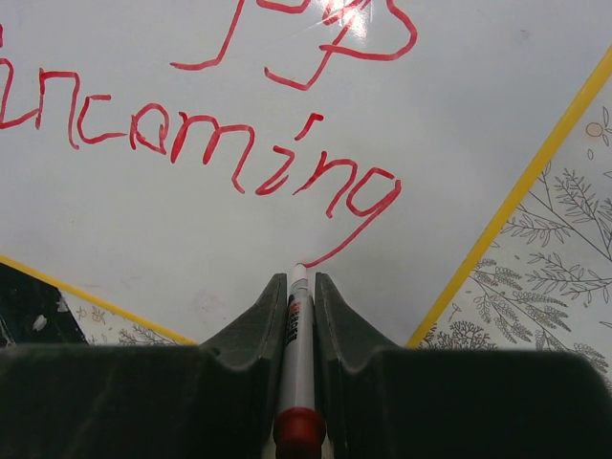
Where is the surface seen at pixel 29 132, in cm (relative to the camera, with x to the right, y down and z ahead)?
(-14.8, -5.4, 19.8)

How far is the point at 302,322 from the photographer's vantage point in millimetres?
108

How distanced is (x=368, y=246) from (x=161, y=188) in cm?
11.0

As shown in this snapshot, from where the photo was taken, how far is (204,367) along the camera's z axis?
40mm

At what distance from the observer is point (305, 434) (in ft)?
0.229

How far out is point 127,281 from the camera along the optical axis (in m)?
0.230

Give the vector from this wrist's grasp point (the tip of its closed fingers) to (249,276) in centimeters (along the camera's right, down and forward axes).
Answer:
(-3.0, 0.4, 5.6)

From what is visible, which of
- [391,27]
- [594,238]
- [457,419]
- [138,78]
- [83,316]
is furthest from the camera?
[83,316]

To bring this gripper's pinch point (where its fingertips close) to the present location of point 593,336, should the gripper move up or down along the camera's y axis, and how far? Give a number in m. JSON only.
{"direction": "down", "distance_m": 0.039}

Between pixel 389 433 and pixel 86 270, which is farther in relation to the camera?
pixel 86 270

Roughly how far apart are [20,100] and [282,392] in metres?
0.206

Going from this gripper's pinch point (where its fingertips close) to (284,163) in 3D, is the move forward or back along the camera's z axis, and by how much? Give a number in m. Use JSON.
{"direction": "forward", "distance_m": 0.026}

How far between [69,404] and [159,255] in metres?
0.194

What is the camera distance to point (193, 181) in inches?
7.41

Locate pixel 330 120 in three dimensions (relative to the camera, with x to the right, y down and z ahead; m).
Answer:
(0.011, -0.049, 0.164)

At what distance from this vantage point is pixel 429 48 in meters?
0.146

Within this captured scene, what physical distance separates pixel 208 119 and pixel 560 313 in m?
0.220

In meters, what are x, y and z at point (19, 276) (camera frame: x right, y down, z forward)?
(-0.266, 0.040, 0.344)

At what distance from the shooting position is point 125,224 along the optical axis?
0.210m

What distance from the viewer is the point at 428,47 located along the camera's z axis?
14.6 cm

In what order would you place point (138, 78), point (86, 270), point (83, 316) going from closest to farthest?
point (138, 78), point (86, 270), point (83, 316)

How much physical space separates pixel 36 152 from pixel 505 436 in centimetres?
24.5

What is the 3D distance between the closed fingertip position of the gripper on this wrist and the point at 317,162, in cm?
5.7

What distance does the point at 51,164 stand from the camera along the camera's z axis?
204 millimetres

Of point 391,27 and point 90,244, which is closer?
point 391,27

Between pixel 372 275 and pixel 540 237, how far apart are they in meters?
0.110

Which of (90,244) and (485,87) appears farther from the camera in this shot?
(90,244)
